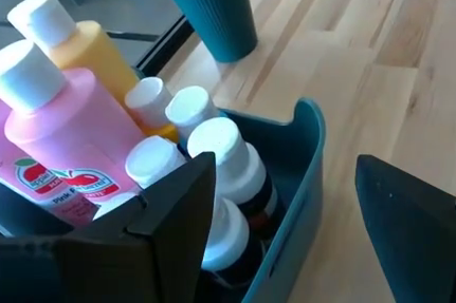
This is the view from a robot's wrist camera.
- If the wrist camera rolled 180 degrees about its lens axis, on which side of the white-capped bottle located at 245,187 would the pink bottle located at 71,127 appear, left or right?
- Right
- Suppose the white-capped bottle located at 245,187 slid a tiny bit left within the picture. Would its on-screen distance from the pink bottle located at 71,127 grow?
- No
